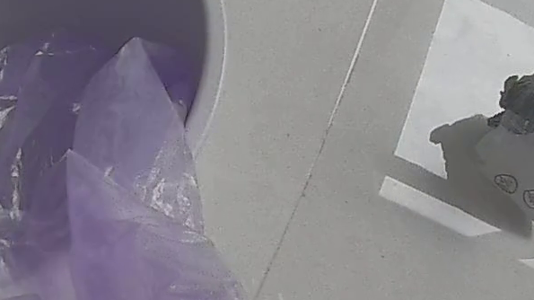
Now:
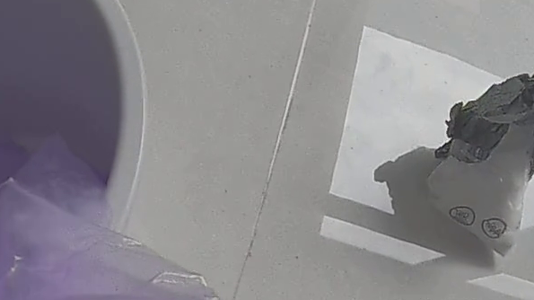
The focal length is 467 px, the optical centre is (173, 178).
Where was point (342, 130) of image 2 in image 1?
[413, 92]
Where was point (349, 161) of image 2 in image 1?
[418, 124]
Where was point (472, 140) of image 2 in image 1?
[522, 112]
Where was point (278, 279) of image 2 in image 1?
[326, 221]
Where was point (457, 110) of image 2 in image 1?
[511, 82]
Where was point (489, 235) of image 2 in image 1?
[529, 206]
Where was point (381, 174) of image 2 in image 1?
[437, 136]
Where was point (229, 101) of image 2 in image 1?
[298, 52]
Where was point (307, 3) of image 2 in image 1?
out of view
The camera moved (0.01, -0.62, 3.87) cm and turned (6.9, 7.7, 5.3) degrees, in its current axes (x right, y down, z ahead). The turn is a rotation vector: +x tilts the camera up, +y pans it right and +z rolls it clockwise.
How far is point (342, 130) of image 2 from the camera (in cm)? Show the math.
Match in image 1: (413, 92)
Lens distortion: too large to triangulate
Estimated depth ≈ 43.2 cm
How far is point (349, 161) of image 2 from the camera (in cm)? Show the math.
Match in image 1: (418, 124)
Lens distortion: too large to triangulate
Estimated depth ≈ 42.3 cm
